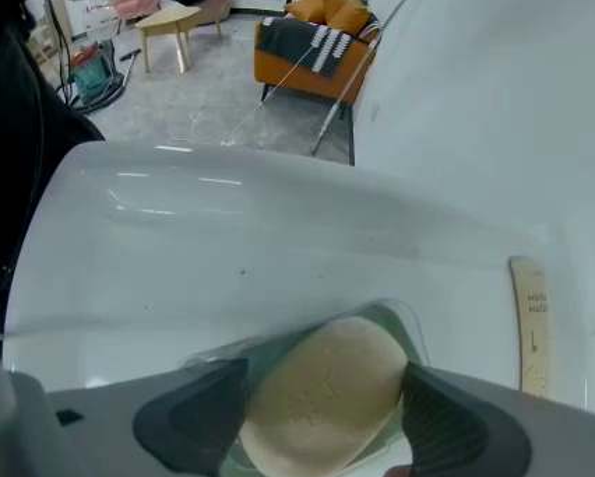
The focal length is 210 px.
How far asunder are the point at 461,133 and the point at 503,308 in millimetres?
395

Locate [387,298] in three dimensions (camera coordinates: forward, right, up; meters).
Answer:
(0.132, 0.062, -0.041)

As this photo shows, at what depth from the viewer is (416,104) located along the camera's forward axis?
0.536 meters

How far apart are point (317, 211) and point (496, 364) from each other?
0.202m

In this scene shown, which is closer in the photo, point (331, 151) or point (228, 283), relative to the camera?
point (228, 283)

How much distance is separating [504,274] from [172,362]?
0.950 ft

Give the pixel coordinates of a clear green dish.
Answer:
[402, 325]

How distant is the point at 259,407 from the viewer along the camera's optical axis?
0.071 m

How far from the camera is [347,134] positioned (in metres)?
1.340

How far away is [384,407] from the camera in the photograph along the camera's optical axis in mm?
67

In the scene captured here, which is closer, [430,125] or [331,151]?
[430,125]

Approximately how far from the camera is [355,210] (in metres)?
0.143

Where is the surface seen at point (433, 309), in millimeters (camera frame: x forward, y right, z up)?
(131, 101, -52)

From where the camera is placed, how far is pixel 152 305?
117mm

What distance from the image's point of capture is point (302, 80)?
3.833ft

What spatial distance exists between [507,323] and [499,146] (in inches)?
12.22

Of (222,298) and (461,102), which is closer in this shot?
(222,298)

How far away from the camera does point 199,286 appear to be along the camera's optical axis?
125mm
